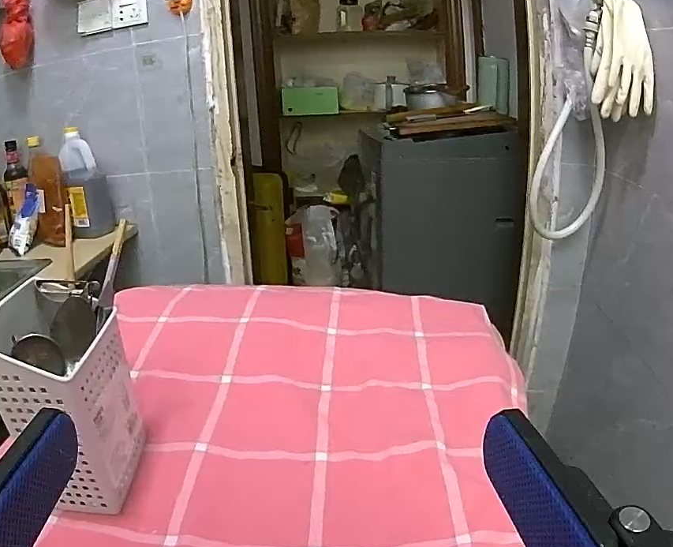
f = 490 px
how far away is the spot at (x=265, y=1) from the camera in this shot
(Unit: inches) 77.7 inches
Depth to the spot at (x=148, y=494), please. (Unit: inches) 13.7 inches
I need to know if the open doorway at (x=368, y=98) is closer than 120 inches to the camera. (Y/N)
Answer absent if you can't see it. Y
